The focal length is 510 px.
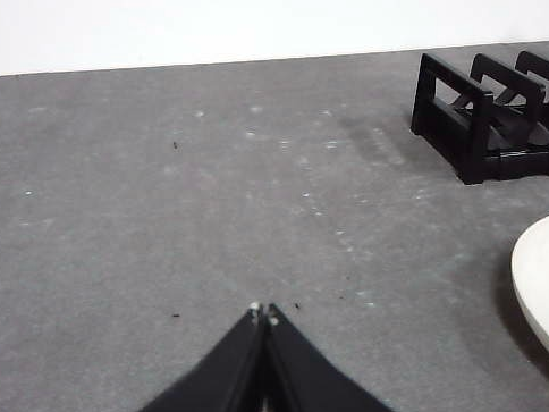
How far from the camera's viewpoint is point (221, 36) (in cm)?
73.9

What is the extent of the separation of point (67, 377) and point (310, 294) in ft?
0.481

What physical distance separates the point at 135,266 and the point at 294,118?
286 millimetres

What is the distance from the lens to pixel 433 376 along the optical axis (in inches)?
10.62

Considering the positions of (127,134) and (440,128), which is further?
(127,134)

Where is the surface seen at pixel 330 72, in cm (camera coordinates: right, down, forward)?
(7.6, -18.2, 70.7)

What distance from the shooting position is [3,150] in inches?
19.84

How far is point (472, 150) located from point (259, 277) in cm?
22.1

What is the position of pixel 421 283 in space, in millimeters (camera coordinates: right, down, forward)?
(94, 50, 333)

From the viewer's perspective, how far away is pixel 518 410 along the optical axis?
0.824ft

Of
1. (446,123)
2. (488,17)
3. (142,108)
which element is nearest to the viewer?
(446,123)

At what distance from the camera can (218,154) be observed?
0.493 meters

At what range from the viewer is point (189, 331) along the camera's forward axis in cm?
29.6

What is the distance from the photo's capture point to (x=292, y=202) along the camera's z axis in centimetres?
41.8

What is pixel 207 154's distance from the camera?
49.3 cm

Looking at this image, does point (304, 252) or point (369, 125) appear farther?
point (369, 125)

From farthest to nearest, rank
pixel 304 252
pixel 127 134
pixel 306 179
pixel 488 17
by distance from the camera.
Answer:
pixel 488 17, pixel 127 134, pixel 306 179, pixel 304 252

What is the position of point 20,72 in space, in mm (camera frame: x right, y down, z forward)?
(-352, -186, 716)

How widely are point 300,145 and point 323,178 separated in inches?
2.76

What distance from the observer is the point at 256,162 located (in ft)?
1.569

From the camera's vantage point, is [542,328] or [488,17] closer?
[542,328]

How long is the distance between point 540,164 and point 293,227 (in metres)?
0.228

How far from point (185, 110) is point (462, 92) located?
0.301 metres
